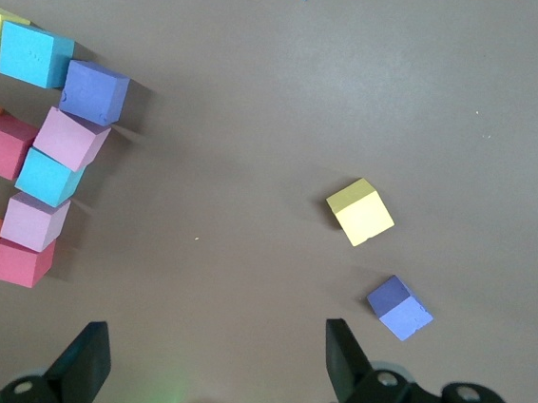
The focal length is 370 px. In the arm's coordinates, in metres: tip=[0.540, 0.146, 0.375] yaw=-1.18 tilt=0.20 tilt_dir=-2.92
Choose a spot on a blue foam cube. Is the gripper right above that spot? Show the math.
Blue foam cube: pixel (36, 55)
Where the gripper would land: (241, 150)
Gap right in the image ≈ -0.239 m
Gap up in the image ≈ 0.129 m
Image right, in the arm's axes = (cos(yaw), sin(yaw)) = (cos(-1.18), sin(-1.18)) = (0.381, -0.925)
Image up, in the arm's axes = (-sin(yaw), cos(yaw)) = (0.925, 0.381)
Move = gap right · image right + gap up · image up = -0.239 · (0.381, -0.925) + 0.129 · (0.925, 0.381) = (0.028, 0.270) m
Target = tip + move = (0.540, 0.146) + (0.028, 0.270) = (0.568, 0.416) m
Length of the move = √(0.028² + 0.270²) = 0.271 m
Lined up (within 0.02 m)? 0.271 ≥ 0.02, so no
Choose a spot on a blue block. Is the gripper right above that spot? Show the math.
Blue block: pixel (93, 94)
Where the gripper would land: (241, 150)
Gap right in the image ≈ -0.176 m
Gap up in the image ≈ 0.084 m
Image right, in the arm's axes = (cos(yaw), sin(yaw)) = (cos(-1.18), sin(-1.18)) = (0.381, -0.925)
Image up, in the arm's axes = (-sin(yaw), cos(yaw)) = (0.925, 0.381)
Move = gap right · image right + gap up · image up = -0.176 · (0.381, -0.925) + 0.084 · (0.925, 0.381) = (0.011, 0.195) m
Target = tip + move = (0.540, 0.146) + (0.011, 0.195) = (0.551, 0.341) m
Length of the move = √(0.011² + 0.195²) = 0.195 m
Lined up (within 0.02 m)? 0.195 ≥ 0.02, so no
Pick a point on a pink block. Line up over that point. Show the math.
Pink block: pixel (70, 139)
Where the gripper would land: (241, 150)
Gap right in the image ≈ -0.212 m
Gap up in the image ≈ 0.029 m
Image right, in the arm's axes = (cos(yaw), sin(yaw)) = (cos(-1.18), sin(-1.18)) = (0.381, -0.925)
Image up, in the arm's axes = (-sin(yaw), cos(yaw)) = (0.925, 0.381)
Move = gap right · image right + gap up · image up = -0.212 · (0.381, -0.925) + 0.029 · (0.925, 0.381) = (-0.054, 0.207) m
Target = tip + move = (0.540, 0.146) + (-0.054, 0.207) = (0.486, 0.353) m
Length of the move = √((-0.054)² + 0.207²) = 0.214 m
Lined up to begin with (within 0.02 m)? 0.214 ≥ 0.02, so no
